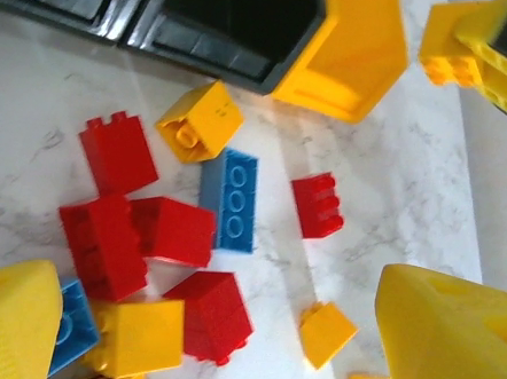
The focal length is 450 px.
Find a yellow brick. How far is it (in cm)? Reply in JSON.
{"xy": [204, 119], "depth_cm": 26.1}
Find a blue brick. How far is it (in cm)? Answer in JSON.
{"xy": [229, 175], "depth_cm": 28.3}
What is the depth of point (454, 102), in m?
0.677
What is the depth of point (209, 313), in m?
0.241
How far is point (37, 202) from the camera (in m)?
0.218
